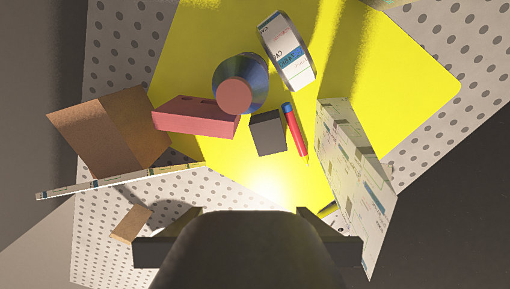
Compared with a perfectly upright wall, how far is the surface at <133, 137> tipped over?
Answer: approx. 0 deg
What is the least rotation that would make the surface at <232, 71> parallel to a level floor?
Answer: approx. 59 deg
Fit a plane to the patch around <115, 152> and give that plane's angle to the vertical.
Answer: approx. 90 deg
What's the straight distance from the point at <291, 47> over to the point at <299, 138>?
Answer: approx. 15.0 cm
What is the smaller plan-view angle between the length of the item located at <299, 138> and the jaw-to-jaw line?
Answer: approx. 66 deg
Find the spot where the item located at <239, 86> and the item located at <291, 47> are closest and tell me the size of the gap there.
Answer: approx. 0.9 cm
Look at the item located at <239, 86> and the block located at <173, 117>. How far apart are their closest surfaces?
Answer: approx. 1.5 cm
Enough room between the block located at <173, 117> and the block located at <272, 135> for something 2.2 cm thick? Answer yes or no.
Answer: no
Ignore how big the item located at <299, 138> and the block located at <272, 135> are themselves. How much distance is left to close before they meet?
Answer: approx. 0.5 cm
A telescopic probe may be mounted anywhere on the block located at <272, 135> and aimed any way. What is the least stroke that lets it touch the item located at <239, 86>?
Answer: approx. 3.2 cm
